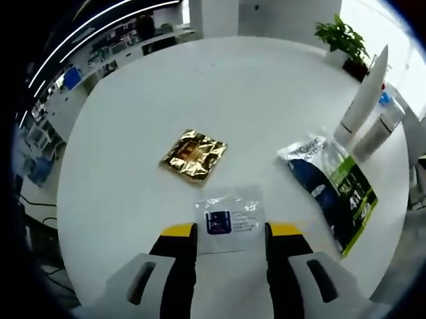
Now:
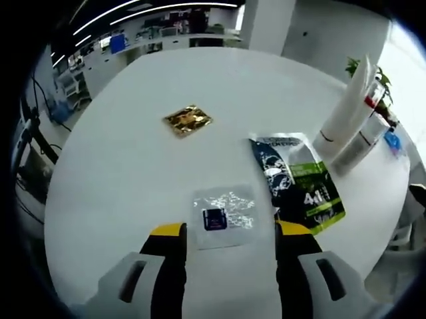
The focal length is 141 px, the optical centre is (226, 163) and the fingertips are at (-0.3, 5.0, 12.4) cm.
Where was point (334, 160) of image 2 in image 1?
[355, 148]
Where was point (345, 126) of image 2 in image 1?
[366, 116]
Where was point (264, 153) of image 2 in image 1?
[304, 171]
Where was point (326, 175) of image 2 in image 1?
[356, 169]
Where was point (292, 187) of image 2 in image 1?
[338, 199]
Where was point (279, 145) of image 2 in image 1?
[312, 155]
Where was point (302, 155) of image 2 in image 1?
[332, 156]
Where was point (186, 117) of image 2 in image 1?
[190, 153]
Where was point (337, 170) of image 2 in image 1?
[361, 158]
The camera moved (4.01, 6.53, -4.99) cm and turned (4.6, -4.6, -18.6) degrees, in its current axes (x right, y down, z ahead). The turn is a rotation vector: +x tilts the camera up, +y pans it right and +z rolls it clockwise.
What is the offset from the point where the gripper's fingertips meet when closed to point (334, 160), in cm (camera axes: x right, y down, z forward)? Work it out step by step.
Same point in image 1: (355, 148)
Lens distortion: too large to triangulate
Depth by eye ≈ 19.4 cm
Right of the camera ≈ 18.8 cm
Down from the camera ≈ -0.6 cm
Offset = (right, down, depth) - fingertips = (18.8, -0.6, 19.4) - (-0.3, 5.0, 12.4) = (19.1, -5.6, 7.0) cm
If I closed now, would that point be between the fingertips? no
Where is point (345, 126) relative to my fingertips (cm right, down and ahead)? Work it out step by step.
Same point in image 1: (366, 116)
Lens distortion: too large to triangulate
Depth by eye ≈ 14.9 cm
Right of the camera ≈ 17.6 cm
Down from the camera ≈ -5.5 cm
Offset = (right, down, depth) - fingertips = (17.6, -5.5, 14.9) - (-0.3, 5.0, 12.4) = (17.9, -10.5, 2.5) cm
If I closed now, would that point be between the fingertips? no
